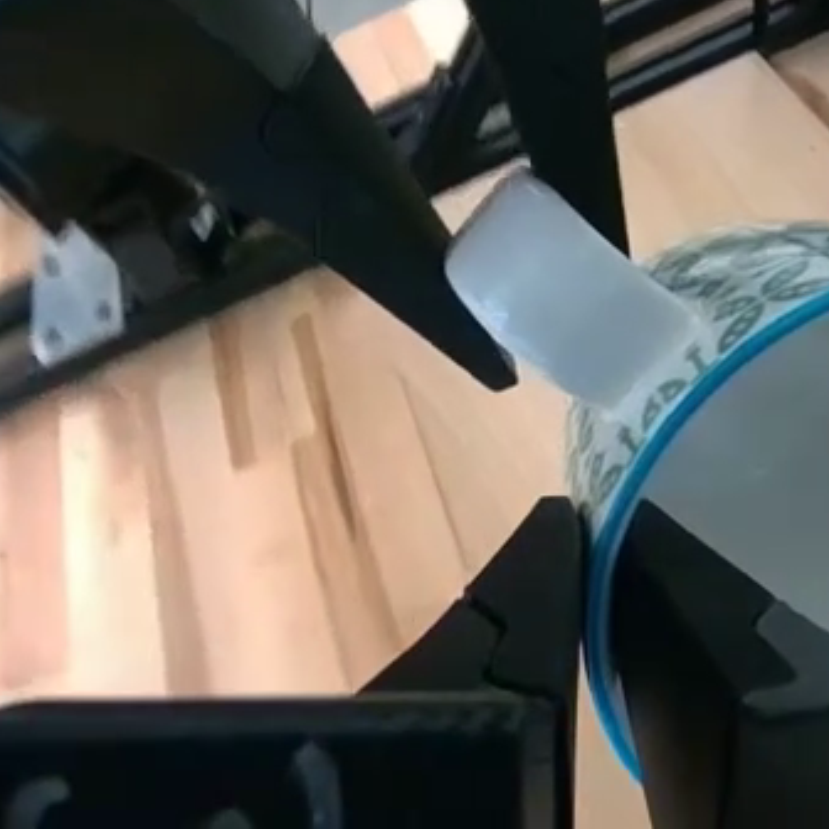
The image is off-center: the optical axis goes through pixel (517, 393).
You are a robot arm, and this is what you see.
Write the position of the white handle relative to the camera as x, y, z, in cm, using the axes x right, y down, z forward.
0.5, -1.2, 10.1
